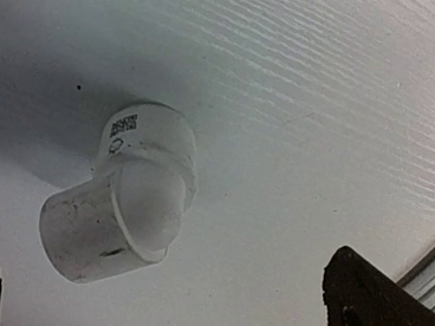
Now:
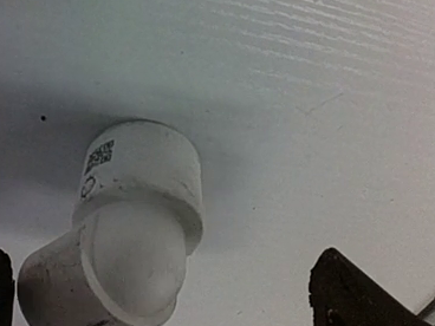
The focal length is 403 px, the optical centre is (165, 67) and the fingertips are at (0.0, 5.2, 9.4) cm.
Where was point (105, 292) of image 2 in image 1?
[125, 226]
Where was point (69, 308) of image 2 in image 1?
[89, 238]
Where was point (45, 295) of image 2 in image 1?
[69, 226]
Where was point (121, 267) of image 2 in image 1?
[141, 208]
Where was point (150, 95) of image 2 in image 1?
[171, 85]
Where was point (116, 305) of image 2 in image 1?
[131, 238]
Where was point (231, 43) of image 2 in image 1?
[241, 58]
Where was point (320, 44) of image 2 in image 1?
[306, 72]
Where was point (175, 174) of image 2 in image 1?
[185, 148]
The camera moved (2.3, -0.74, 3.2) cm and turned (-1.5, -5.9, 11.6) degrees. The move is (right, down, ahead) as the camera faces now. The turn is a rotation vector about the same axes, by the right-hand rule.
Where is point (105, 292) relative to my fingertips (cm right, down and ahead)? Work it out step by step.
In image 1: (125, 226)
Lens distortion: large, but it has little effect on this depth
With the camera's turn undone = (125, 226) rotated by (1.5, 5.9, -11.6) degrees = (198, 214)
Disparity in x = 198 - 105 = 93 px
Pixels from centre = 198 - 165 = 33 px
Depth = (focal length · move right - pixels from centre · move ahead) / disparity = (403 · 2.3 - 33 · 3.2) / 93 = (926.9 - 105.6) / 93 = 821.3 / 93 = 8.8 cm
Right of the camera ≈ -1.5 cm
Down from the camera ≈ 5.6 cm
Offset = (right, down, depth) - fingertips = (-1.5, 5.6, 8.8) - (0.0, 5.2, 9.4) = (-1.5, 0.4, -0.6) cm
Would closing now pinch that exact spot? yes
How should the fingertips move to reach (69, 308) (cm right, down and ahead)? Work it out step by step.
In image 1: (89, 238)
Lens distortion: too large to triangulate
Estimated depth ≈ 8.2 cm
Right of the camera ≈ -2.3 cm
Down from the camera ≈ 5.7 cm
Offset = (right, down, depth) - fingertips = (-2.3, 5.7, 8.2) - (0.0, 5.2, 9.4) = (-2.3, 0.5, -1.2) cm
Would closing now pinch that exact spot? maybe
